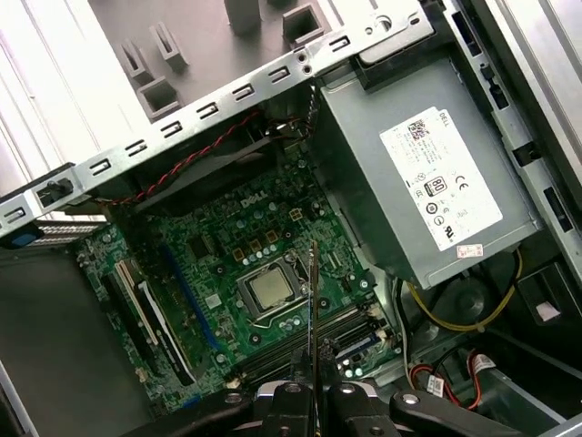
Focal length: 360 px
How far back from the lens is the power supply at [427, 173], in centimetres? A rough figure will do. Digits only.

21

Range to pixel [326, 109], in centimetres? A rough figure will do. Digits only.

22

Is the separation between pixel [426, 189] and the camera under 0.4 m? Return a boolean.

True

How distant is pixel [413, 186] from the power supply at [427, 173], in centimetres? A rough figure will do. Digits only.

1

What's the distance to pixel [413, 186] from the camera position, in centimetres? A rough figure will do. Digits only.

21

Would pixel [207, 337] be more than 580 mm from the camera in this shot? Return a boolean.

False

